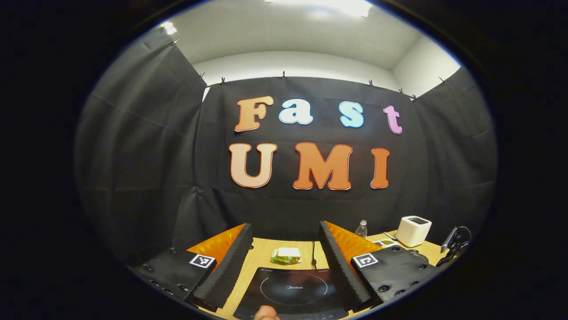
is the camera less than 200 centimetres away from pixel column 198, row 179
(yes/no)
yes
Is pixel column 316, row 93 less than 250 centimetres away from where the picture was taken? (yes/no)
yes
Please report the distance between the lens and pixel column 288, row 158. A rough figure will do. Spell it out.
ninety-two centimetres
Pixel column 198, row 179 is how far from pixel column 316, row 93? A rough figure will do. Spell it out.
one hundred nineteen centimetres
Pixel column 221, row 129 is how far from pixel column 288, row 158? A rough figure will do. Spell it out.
sixty-two centimetres
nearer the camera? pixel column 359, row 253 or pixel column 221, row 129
pixel column 359, row 253
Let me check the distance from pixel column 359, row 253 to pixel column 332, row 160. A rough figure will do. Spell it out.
eighty-seven centimetres
